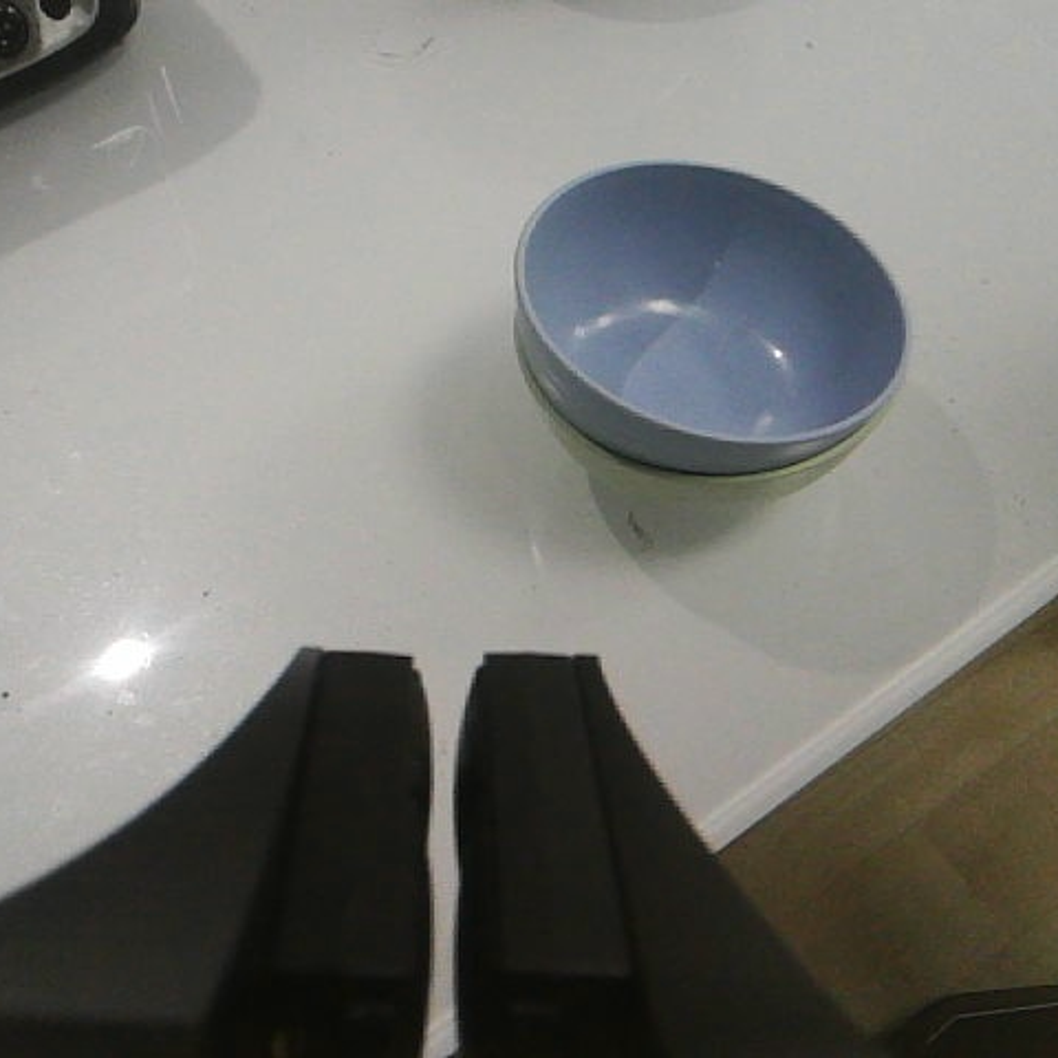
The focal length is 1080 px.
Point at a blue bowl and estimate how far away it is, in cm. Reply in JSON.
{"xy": [708, 325], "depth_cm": 42.3}
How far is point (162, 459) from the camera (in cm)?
44.0
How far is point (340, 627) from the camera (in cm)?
39.1
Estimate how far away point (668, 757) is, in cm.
35.5
